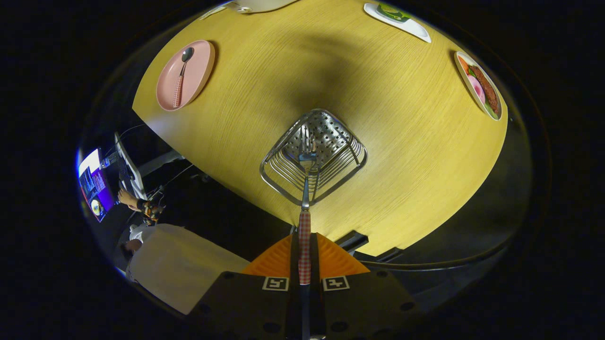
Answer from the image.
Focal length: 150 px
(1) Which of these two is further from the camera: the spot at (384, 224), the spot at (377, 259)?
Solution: spot at (377, 259)
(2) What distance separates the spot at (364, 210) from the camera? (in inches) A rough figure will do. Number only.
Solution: 11
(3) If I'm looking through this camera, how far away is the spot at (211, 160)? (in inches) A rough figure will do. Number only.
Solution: 11
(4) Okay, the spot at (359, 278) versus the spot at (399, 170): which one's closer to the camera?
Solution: spot at (359, 278)
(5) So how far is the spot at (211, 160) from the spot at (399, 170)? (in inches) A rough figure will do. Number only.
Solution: 14
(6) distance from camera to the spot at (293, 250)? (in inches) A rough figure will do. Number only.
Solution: 4
